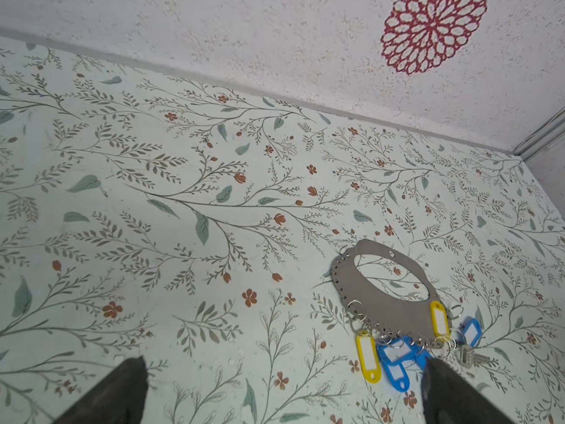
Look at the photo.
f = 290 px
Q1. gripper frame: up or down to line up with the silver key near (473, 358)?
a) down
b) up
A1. a) down

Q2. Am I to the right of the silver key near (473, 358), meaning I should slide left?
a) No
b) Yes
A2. a) No

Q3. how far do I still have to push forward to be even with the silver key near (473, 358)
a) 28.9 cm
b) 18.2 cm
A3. b) 18.2 cm

